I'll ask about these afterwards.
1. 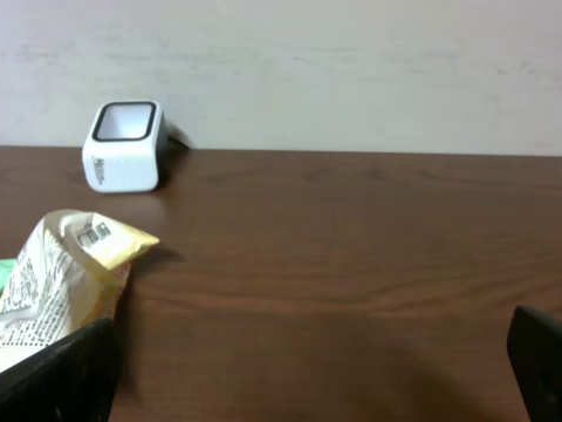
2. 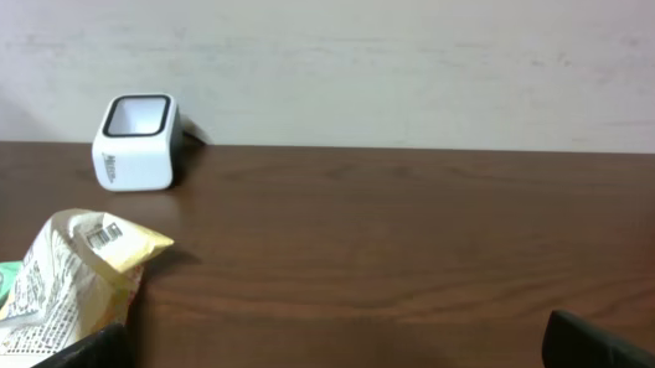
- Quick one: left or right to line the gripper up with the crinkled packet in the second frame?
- left
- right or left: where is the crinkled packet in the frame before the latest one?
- left
